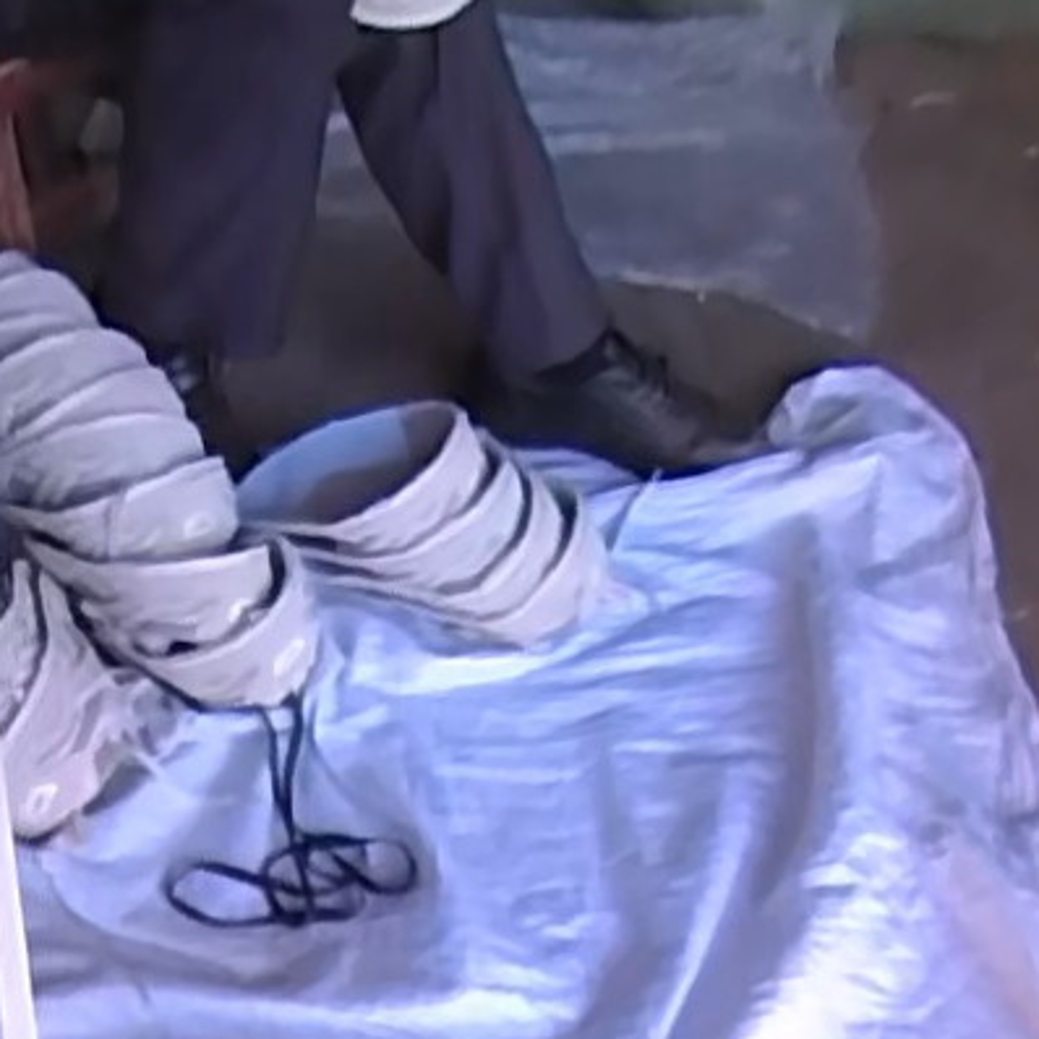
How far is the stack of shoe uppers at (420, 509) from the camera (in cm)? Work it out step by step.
Edge pixels: (267, 457), (601, 588)
Actual size ≈ 26.4 cm
Size in the image = √((601 - 267)² + (588 - 457)²) = 359 px
Focal length ≈ 1470 px
Depth = focal length · actual size / size in the image = 1470 · 26.4 / 359 = 108.1 cm
